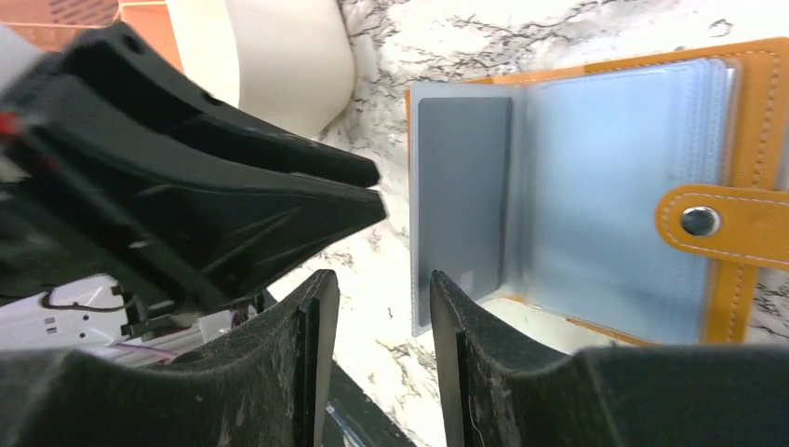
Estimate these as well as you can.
Aligning the TCP with the card holder at (752, 60) requires a shift to the right.
The fingertips would come level with the card holder at (752, 60) after a forward move of 2.7 centimetres.
